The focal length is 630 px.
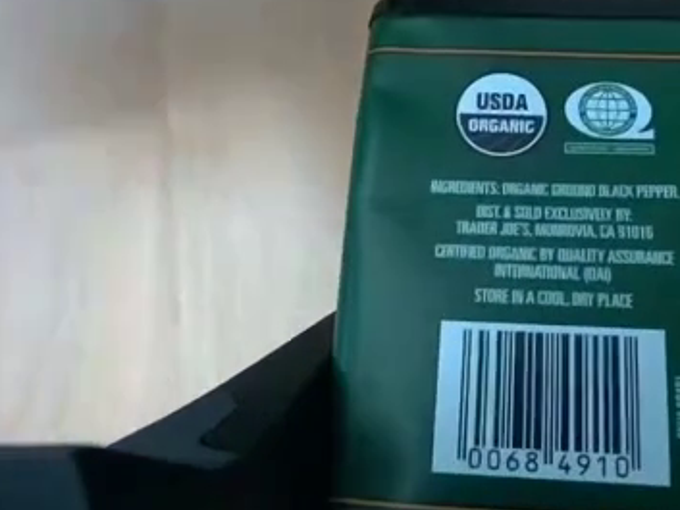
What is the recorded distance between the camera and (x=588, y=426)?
0.07m

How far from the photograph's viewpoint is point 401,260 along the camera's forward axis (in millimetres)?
81

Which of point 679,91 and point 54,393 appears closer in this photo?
point 679,91

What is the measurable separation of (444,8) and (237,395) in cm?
6.1

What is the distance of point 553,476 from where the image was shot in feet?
0.23

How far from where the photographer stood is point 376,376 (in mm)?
78

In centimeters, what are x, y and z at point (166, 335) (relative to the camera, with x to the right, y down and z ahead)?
(-3.5, 1.7, 13.8)

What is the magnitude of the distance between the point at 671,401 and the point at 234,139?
0.11 metres

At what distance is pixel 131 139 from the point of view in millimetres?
154

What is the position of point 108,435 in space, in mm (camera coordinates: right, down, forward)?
(-45, 36, 135)

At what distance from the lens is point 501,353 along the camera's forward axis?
0.07m

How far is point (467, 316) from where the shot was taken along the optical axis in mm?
77

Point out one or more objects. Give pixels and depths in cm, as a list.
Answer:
- green pepper tin [549,264]: 7.6 cm

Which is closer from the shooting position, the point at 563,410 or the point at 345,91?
the point at 563,410

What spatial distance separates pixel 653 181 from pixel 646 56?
0.061ft

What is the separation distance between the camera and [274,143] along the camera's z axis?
14.6 centimetres

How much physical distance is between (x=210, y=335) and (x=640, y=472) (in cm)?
9.2

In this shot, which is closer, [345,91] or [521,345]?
[521,345]
